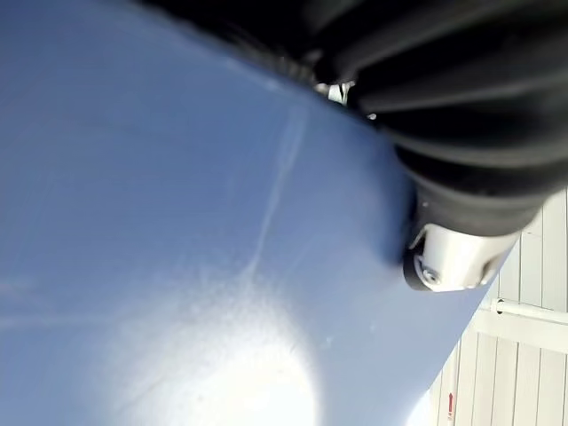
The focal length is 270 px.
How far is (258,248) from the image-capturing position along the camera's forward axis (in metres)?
0.079

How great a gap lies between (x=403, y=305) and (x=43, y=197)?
0.424 ft

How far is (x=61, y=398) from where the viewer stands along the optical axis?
6.4 centimetres

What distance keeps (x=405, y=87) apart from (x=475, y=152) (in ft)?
0.082

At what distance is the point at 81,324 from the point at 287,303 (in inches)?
2.16

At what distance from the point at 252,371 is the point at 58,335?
5.6 centimetres

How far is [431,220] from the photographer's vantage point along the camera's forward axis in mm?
100

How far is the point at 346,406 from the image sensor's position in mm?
128

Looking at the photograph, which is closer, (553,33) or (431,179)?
(553,33)

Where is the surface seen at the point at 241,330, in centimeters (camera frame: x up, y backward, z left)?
(-3.4, -8.4, 1.6)

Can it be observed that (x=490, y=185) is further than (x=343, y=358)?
No

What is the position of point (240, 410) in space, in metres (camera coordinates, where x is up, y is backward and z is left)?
(-0.066, -0.094, 0.018)

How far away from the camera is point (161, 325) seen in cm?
7.0

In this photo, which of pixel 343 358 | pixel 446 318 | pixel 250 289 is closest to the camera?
pixel 250 289

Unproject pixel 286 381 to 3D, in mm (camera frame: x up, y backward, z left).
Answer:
(-60, -101, 2)

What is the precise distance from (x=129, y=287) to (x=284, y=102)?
6.0 cm

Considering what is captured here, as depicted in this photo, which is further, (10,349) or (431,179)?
(431,179)

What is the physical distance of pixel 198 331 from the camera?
0.250ft

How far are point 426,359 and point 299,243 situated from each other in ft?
0.399

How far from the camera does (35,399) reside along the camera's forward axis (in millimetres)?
60

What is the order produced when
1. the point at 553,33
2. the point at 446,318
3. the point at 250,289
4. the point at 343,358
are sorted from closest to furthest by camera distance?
the point at 553,33 < the point at 250,289 < the point at 343,358 < the point at 446,318

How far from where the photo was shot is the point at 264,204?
0.077 metres

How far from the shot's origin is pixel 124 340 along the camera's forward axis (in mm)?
67
